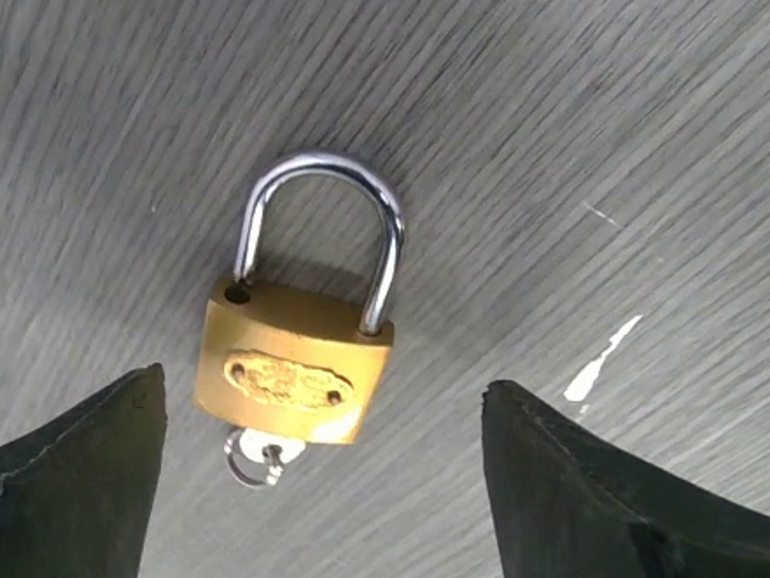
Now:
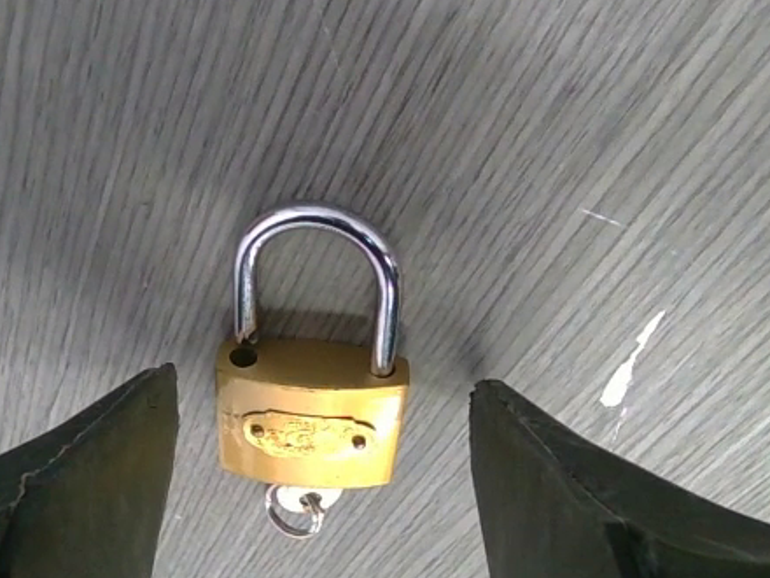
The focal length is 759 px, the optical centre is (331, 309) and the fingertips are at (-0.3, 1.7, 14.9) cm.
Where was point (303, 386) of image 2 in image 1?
[291, 331]
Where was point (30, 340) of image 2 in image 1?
[25, 247]
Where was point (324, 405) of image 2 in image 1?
[308, 353]
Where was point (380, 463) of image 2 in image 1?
[348, 422]
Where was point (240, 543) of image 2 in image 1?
[190, 487]
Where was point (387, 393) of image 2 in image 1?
[371, 352]
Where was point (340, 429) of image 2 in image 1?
[318, 381]
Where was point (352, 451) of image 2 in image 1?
[325, 405]
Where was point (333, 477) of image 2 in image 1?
[301, 428]
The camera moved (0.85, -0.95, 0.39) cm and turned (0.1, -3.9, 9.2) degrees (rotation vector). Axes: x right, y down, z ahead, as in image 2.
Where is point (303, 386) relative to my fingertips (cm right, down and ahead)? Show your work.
Same point in image 1: (291, 331)
Lens distortion: small
Without the rotation = (291, 331) rotated by (-0.1, 3.9, -9.2) degrees = (347, 334)
Parallax in y = 334 - 386 = -52 px
Pixels from centre = 334 - 309 = 25 px
Depth = (focal length * move down - pixels from centre * move ahead) / parallax = (759 * (-0.95) - 25 * 0.39) / (-52) = (-721.05 - 9.75) / (-52) = -730.8 / (-52) = 14.1 cm
Right of the camera = (x - centre x) * depth / focal length = (303 - 331) * 14.1 / 759 = -0.5 cm
Down from the camera = (y - centre y) * depth / focal length = (386 - 309) * 14.1 / 759 = 1.4 cm
Offset = (right, down, depth) - fingertips = (-0.5, 1.4, 14.1) - (-0.3, 1.7, 14.9) = (-0.2, -0.3, -0.8) cm
Between the fingers? yes
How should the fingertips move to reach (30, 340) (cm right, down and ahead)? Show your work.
Same point in image 1: (25, 247)
Lens distortion: small
Without the rotation = (25, 247) rotated by (-0.1, 3.9, -9.2) degrees = (78, 294)
Parallax in x = 78 - 30 = 48 px
Pixels from centre = 78 - 331 = -253 px
Depth = (focal length * move right - pixels from centre * move ahead) / parallax = (759 * 0.85 - (-253) * 0.39) / 48 = (645.15 - (-98.67)) / 48 = 743.82 / 48 = 15.5 cm
Right of the camera = (x - centre x) * depth / focal length = (30 - 331) * 15.5 / 759 = -6.1 cm
Down from the camera = (y - centre y) * depth / focal length = (340 - 309) * 15.5 / 759 = 0.6 cm
Offset = (right, down, depth) - fingertips = (-6.1, 0.6, 15.5) - (-0.3, 1.7, 14.9) = (-5.8, -1.1, 0.6) cm
Between the fingers? no
